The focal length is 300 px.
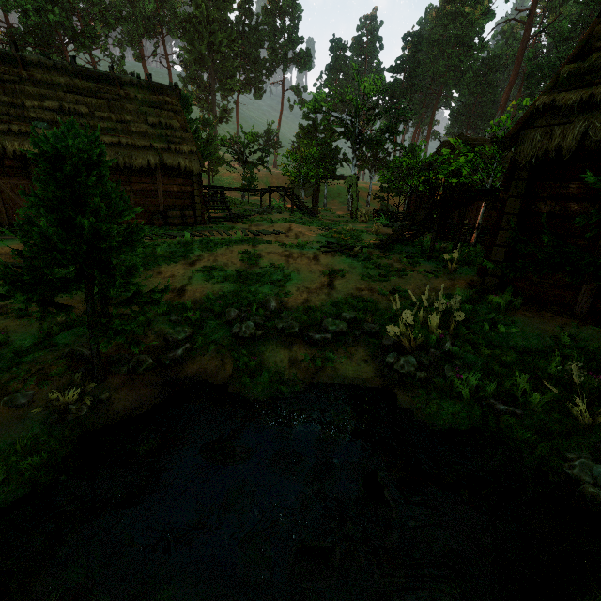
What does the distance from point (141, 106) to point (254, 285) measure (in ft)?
49.7

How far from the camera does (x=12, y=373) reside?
15.8ft

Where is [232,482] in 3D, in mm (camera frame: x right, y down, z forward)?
(-924, 2466, 4078)

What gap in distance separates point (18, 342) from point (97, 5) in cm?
5209

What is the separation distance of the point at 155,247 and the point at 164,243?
0.64m

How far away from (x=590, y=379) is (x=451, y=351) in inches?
80.1

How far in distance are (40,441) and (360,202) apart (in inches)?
1990

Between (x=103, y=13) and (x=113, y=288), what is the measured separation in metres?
53.1

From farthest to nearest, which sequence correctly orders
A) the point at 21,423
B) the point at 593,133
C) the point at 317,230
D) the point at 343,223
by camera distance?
the point at 343,223 → the point at 317,230 → the point at 593,133 → the point at 21,423

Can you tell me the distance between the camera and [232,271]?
9.64m

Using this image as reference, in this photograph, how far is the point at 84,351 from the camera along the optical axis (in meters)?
5.30

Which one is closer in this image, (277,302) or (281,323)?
(281,323)

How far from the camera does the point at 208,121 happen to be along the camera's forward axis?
120 ft

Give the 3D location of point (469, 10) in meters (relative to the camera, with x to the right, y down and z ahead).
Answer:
(24.91, -42.81, 44.41)

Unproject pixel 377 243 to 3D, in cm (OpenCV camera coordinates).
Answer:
(313, -232, 1227)

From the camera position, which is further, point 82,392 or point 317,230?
point 317,230

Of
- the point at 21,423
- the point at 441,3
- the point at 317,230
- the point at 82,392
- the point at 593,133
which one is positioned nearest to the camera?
the point at 21,423

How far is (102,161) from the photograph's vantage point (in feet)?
12.8

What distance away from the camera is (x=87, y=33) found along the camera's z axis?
33.4 metres

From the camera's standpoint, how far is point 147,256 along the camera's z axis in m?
10.4

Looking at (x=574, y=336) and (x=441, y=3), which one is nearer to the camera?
(x=574, y=336)

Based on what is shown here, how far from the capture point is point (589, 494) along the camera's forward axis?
3.53 meters

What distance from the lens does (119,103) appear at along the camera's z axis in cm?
1582
